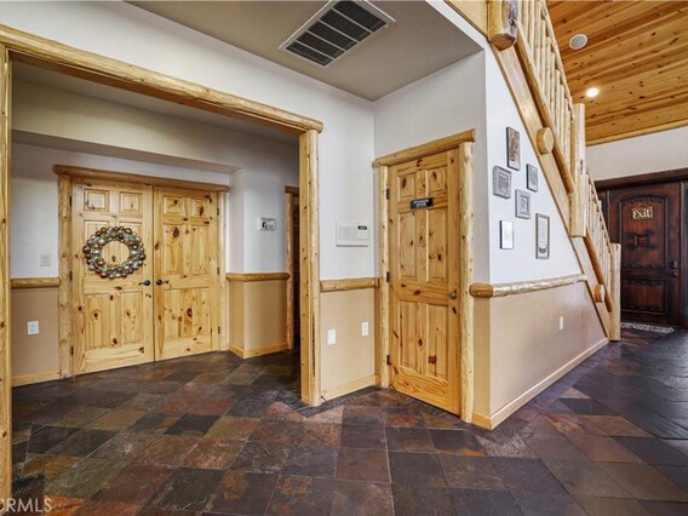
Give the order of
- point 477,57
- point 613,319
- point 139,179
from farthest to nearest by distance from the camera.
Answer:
point 613,319
point 139,179
point 477,57

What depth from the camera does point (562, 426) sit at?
2.42 meters

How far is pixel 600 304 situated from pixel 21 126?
254 inches

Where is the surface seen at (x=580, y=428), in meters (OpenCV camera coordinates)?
(1.64, 1.19, 2.41)

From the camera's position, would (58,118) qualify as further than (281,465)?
Yes

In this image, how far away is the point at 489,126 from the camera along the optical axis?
94.4 inches

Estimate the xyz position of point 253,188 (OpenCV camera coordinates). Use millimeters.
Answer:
(-1129, -865, 4069)

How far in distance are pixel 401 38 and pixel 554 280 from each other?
2444 mm

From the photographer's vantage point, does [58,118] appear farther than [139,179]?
No

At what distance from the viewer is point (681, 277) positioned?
5400 mm

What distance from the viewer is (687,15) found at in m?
3.69

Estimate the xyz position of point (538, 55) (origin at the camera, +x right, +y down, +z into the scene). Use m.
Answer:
(1.73, -1.82, 3.07)

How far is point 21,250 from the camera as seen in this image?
3.03 metres

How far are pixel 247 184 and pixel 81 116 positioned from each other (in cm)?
169

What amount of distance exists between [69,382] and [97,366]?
1.01 feet

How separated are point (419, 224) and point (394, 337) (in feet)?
3.40

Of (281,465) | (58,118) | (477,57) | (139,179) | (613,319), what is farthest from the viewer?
(613,319)

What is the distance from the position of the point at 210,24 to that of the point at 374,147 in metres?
1.64

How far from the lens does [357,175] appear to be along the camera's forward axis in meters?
3.04

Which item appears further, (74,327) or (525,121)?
(74,327)

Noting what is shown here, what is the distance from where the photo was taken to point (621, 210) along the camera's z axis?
5.93 metres

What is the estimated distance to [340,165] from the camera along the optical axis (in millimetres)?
2912

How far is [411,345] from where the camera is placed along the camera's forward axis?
115 inches
